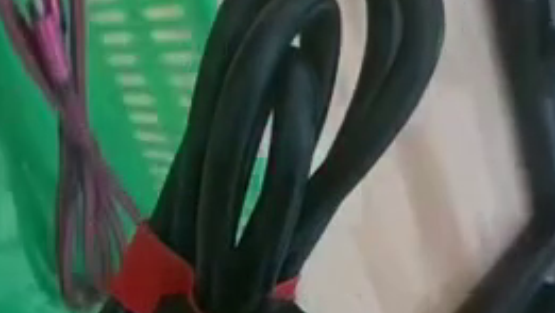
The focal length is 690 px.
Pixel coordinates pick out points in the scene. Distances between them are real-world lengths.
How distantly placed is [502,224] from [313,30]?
366 millimetres

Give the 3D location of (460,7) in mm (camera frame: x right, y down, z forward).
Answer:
(87, -72, 362)

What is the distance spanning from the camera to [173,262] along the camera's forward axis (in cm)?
10.0

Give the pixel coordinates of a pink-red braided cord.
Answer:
(32,9)

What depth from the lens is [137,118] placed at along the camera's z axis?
22.3 cm

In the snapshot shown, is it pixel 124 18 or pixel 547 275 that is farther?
pixel 547 275

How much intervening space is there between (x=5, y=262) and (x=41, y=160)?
0.035 metres

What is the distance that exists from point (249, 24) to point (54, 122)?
0.439ft

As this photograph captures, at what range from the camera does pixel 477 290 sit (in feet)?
1.410

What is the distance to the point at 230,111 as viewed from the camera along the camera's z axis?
0.305 feet

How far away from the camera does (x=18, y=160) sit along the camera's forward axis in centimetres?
20.6

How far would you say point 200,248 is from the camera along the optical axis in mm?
96

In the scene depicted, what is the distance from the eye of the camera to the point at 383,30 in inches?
3.95

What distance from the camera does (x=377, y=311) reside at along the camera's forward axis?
36.3 centimetres

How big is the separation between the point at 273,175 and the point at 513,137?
353mm

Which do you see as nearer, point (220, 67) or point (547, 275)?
point (220, 67)

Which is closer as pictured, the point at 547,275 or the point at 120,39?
the point at 120,39

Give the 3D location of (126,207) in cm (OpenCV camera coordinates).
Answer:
(-4.7, 1.6, 21.2)

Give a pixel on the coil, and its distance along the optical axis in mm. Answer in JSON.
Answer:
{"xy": [317, 9], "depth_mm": 97}
